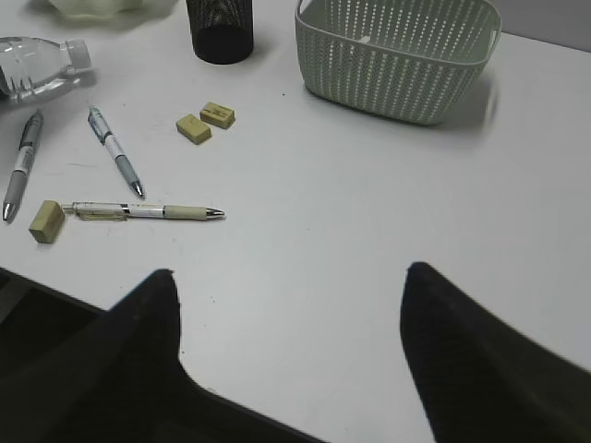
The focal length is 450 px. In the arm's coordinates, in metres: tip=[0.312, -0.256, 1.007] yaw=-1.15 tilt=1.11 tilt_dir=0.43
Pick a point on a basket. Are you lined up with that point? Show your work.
Basket: at (394, 59)
Where the gripper would land, going straight down: below the image
Error right in the image ≈ 0.106 m
Error up in the image ≈ 0.334 m
Image right, in the arm's axes = (cos(yaw), sin(yaw)) = (cos(-1.15), sin(-1.15)) = (0.408, -0.913)
Image up, in the arm's axes = (-sin(yaw), cos(yaw)) = (0.913, 0.408)
Move = error right × image right + error up × image up = 0.106 × (0.408, -0.913) + 0.334 × (0.913, 0.408) = (0.348, 0.039) m
Target = tip + move = (0.312, -0.256) + (0.348, 0.039) = (0.660, -0.217) m
Distance to move = √(0.348² + 0.039²) = 0.350 m
Lined up (within 0.02 m)? 0.350 ≥ 0.02, so no
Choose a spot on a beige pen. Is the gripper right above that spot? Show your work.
Beige pen: at (89, 211)
Where the gripper would land, going straight down: below the image
Error right in the image ≈ -0.180 m
Error up in the image ≈ 0.201 m
Image right, in the arm's axes = (cos(yaw), sin(yaw)) = (cos(-1.15), sin(-1.15)) = (0.408, -0.913)
Image up, in the arm's axes = (-sin(yaw), cos(yaw)) = (0.913, 0.408)
Move = error right × image right + error up × image up = -0.180 × (0.408, -0.913) + 0.201 × (0.913, 0.408) = (0.110, 0.246) m
Target = tip + move = (0.312, -0.256) + (0.110, 0.246) = (0.422, -0.010) m
Distance to move = √(0.110² + 0.246²) = 0.269 m
Lined up (within 0.02 m)? 0.269 ≥ 0.02, so no
